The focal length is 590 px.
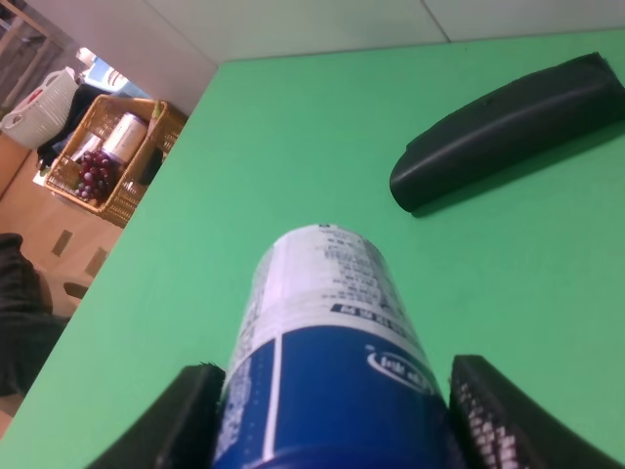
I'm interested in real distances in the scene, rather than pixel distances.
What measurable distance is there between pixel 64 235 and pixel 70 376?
77.09 inches

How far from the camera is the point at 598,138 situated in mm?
431

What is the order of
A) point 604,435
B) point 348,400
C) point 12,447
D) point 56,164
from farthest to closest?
1. point 56,164
2. point 12,447
3. point 604,435
4. point 348,400

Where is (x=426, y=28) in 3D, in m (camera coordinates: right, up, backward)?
(0.106, 0.196, -0.570)

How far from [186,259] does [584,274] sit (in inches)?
16.14

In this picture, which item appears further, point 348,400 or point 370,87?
point 370,87

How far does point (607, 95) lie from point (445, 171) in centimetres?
11.8

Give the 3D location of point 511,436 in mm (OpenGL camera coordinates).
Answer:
(27, -28, -84)

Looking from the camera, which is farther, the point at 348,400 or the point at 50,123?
the point at 50,123

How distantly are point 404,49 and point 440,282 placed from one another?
28.2 cm

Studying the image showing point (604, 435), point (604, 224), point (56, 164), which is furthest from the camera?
point (56, 164)

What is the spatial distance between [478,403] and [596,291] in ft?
1.041

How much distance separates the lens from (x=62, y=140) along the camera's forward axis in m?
1.870

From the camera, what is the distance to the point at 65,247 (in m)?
2.413

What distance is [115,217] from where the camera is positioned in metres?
1.437

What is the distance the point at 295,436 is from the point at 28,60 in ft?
11.355

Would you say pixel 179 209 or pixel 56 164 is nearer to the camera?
pixel 179 209

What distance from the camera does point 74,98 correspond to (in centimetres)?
188.9

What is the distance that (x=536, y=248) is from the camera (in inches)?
16.37

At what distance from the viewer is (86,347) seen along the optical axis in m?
0.674

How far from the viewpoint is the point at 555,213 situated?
1.380 ft

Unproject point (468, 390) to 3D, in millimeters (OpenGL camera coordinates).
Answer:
(26, -26, -102)

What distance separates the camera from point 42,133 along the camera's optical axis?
1.887 m
